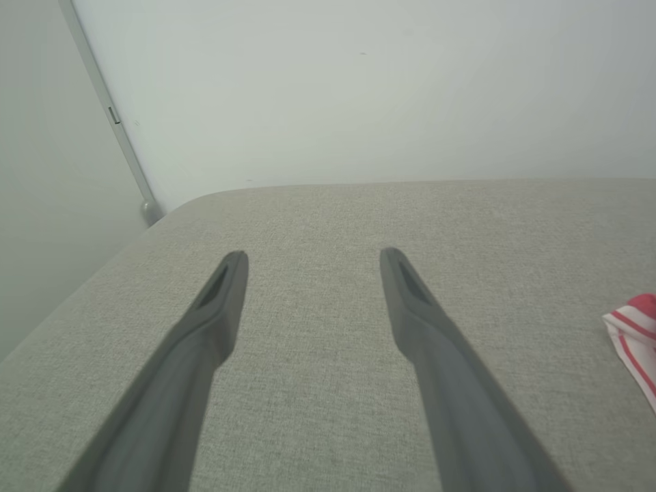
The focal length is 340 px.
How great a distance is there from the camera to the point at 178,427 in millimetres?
64

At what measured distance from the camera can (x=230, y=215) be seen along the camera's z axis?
17.87 inches

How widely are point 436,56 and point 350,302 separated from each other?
477 mm

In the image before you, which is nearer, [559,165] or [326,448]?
[326,448]

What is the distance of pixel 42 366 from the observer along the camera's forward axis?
0.902 ft

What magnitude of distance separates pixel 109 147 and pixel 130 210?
0.15 meters

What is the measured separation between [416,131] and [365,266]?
405 millimetres

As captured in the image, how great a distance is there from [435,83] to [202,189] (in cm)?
56.6

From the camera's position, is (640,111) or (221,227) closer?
(221,227)

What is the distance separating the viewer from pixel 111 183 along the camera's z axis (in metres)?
0.74

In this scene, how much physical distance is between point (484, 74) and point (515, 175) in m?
0.20

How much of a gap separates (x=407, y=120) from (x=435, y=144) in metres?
0.07

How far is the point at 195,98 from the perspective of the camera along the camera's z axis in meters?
0.68

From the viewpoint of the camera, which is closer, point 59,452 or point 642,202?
point 59,452

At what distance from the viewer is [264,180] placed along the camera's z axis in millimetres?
751

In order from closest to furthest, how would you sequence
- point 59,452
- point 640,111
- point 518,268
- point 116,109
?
point 59,452, point 518,268, point 640,111, point 116,109

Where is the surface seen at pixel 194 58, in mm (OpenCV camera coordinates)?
(-257, -363, 629)

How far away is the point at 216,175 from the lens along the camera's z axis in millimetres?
777

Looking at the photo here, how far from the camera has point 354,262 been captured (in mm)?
319

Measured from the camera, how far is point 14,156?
54.5cm

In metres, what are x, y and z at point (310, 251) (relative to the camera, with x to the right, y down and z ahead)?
(-0.017, 0.005, 0.343)

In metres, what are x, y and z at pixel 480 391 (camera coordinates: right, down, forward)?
(0.028, 0.026, 0.061)

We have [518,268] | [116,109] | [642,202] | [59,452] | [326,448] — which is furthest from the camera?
[116,109]
